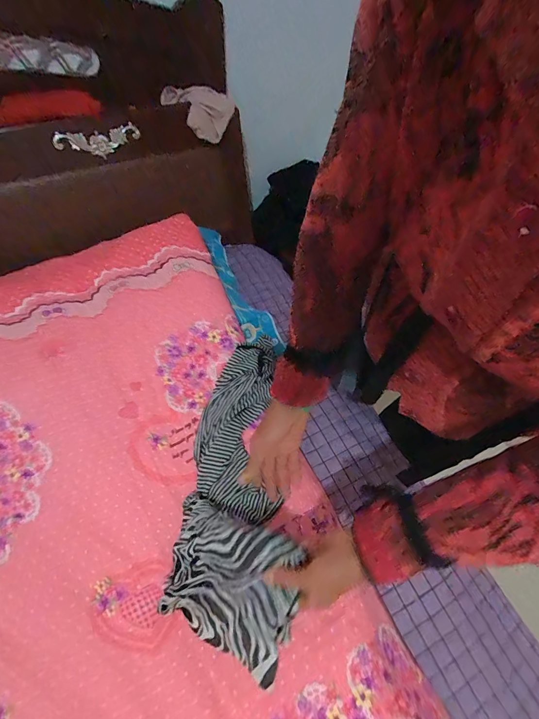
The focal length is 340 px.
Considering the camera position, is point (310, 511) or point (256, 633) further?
point (310, 511)

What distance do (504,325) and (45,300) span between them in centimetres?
79.9

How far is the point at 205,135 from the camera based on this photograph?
2.860 ft

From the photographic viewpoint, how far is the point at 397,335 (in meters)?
0.457

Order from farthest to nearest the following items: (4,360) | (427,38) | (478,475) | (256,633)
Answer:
(4,360), (256,633), (478,475), (427,38)

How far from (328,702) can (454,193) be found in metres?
0.615

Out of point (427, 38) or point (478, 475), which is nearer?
point (427, 38)

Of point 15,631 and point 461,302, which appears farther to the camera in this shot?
point 15,631

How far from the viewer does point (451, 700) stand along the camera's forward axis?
1.750ft

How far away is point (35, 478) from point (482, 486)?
2.280 ft

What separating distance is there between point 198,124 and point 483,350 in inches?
35.12

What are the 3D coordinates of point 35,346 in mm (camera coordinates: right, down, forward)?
(-464, -25, 673)

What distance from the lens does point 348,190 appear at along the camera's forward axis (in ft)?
1.097

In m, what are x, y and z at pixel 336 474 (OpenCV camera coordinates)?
(0.141, 0.243, 0.715)

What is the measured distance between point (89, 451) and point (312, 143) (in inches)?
45.52

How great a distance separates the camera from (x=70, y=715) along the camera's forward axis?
1.578ft

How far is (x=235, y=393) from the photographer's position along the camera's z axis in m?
0.681

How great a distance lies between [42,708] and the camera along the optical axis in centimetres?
48.2

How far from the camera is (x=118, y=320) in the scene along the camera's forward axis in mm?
712

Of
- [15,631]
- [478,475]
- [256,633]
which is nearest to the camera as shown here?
[478,475]

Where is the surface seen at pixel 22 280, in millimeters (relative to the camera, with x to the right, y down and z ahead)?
(-530, -170, 729)

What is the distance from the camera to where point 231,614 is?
1.459 ft

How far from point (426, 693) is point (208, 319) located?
734 mm
